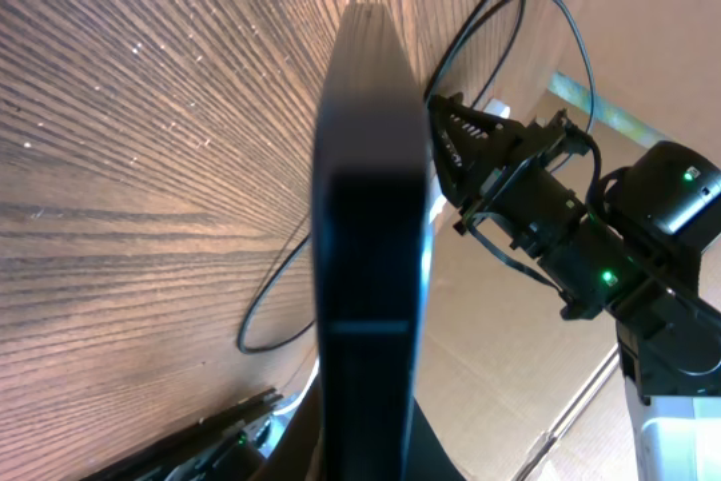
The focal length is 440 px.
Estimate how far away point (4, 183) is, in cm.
12.5
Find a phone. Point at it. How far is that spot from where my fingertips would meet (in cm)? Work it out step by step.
Where the fingertips would meet: pixel (362, 395), depth ≈ 9.5 cm
Phone: pixel (369, 227), depth ≈ 4.5 cm
Forward = object depth − fingertip depth = 4.5 − 9.5 = -5.0 cm
Right of the fingertips ≈ 0.1 cm
Down from the fingertips ≈ -3.5 cm
Straight-line distance = √(forward² + right² + down²) = √((-5.0)² + 0.1² + (-3.5)²) = 6.1 cm
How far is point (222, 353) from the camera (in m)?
0.35
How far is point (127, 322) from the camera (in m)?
0.22
